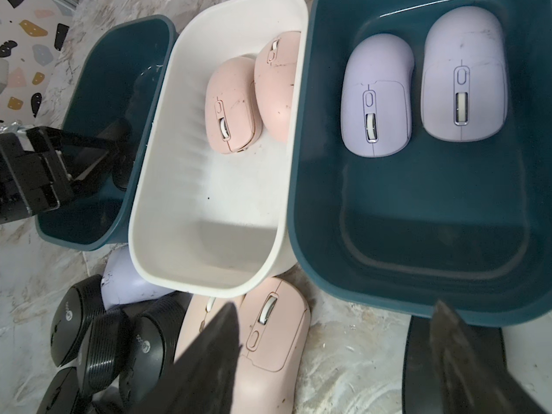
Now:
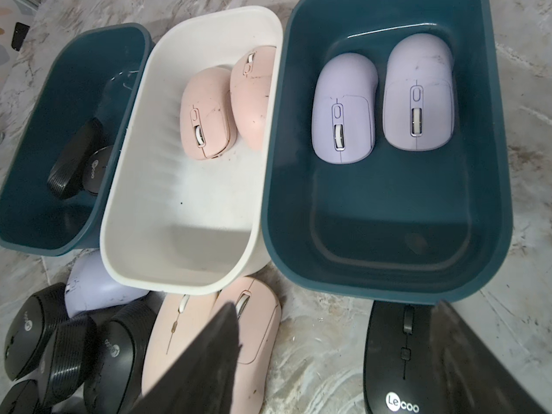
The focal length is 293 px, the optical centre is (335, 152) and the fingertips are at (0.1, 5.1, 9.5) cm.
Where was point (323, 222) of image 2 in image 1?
[354, 222]
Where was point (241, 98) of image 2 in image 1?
[265, 88]
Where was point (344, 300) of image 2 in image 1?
[378, 307]
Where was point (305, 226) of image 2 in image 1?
[334, 225]
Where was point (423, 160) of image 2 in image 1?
[469, 152]
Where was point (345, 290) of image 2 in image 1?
[378, 301]
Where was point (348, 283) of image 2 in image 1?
[381, 291]
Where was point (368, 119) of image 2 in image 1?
[404, 106]
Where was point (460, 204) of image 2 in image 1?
[515, 204]
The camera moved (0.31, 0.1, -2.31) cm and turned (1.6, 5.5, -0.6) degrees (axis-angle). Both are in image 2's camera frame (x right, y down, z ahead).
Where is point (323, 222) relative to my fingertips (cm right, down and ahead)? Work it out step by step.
In image 1: (354, 222)
Lens distortion: small
With the camera's turn undone = (354, 222) rotated by (-1.6, -5.5, 0.6) degrees = (325, 231)
Parallax in y = 231 - 222 = 9 px, too small to triangulate
Depth ≈ 26.0 cm
Right of the camera ≈ -1.1 cm
Down from the camera ≈ 5.8 cm
From the fingertips = (right, down, depth) - fingertips = (-1.1, 5.8, 26.0) - (0.1, 5.1, 9.5) = (-1.2, 0.7, 16.5) cm
If I closed now, would that point be between the fingertips? no
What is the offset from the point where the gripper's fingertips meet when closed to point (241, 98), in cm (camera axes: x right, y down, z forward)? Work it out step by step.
In image 1: (265, 88)
Lens distortion: small
With the camera's turn undone = (265, 88) rotated by (-1.6, -5.5, 0.6) degrees = (236, 94)
Parallax in x = 236 - 241 = -5 px, too small to triangulate
Depth ≈ 29.1 cm
Right of the camera ≈ -9.4 cm
Down from the camera ≈ -5.0 cm
From the fingertips = (right, down, depth) - fingertips = (-9.4, -5.0, 29.1) - (0.1, 5.1, 9.5) = (-9.5, -10.1, 19.6) cm
If I closed now, would that point be between the fingertips? no
